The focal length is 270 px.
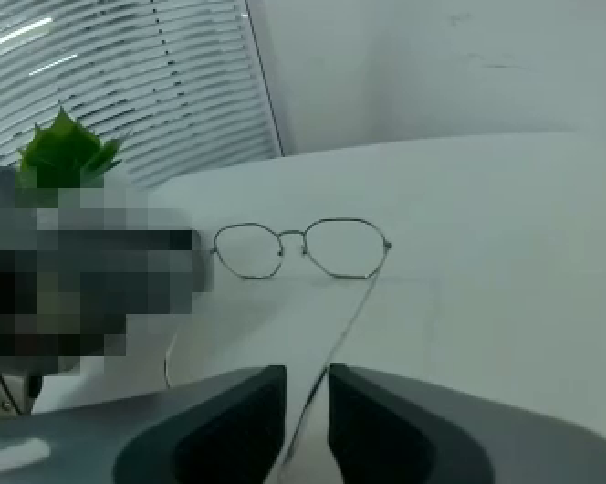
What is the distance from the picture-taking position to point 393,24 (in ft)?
1.633

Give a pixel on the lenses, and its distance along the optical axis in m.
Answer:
[302,245], 0.261 m

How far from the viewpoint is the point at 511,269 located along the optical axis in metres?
0.180

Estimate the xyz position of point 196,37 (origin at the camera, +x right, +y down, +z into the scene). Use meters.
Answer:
(-0.236, -0.445, 0.495)

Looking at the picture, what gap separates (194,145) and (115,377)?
0.540m

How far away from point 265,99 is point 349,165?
1.245 ft

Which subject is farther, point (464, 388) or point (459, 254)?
point (459, 254)

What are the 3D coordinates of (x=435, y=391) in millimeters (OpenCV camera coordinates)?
(42, 49, 78)

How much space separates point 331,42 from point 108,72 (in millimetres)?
488

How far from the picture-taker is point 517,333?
0.459ft

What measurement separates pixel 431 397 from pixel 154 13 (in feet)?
2.345

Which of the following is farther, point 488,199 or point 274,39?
point 274,39

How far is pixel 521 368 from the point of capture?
0.401 feet

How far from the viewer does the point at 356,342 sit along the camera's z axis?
6.53 inches

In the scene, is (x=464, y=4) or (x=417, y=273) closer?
(x=417, y=273)

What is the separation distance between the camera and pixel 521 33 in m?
0.342

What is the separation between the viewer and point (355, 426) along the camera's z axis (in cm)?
8.7

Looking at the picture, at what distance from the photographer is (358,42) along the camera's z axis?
21.20 inches
